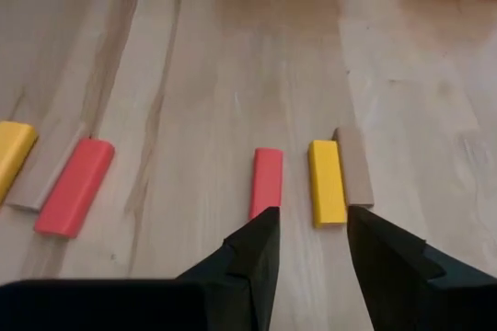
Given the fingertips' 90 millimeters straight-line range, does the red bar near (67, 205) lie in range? No.
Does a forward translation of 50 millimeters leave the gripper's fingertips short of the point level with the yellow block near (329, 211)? Yes.
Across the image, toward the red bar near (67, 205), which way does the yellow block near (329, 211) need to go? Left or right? left
